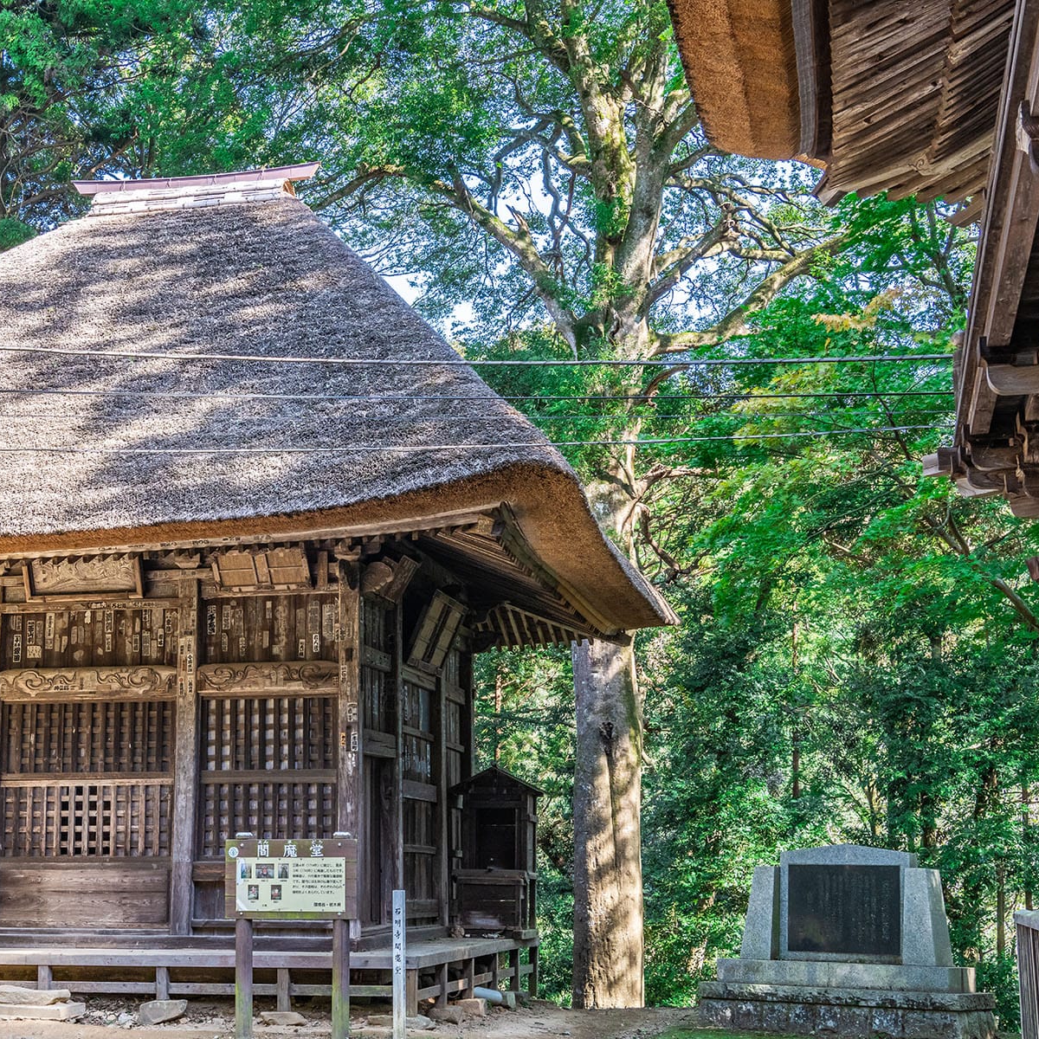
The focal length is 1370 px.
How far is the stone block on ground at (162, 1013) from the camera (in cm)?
1000.8
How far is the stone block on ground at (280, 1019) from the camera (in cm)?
985.2
